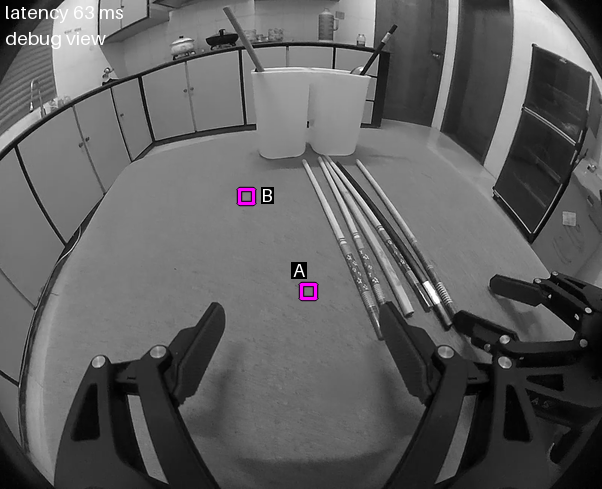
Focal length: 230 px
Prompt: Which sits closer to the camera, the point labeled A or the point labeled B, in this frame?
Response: the point labeled A

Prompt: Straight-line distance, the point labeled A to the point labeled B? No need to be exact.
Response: approximately 0.13m

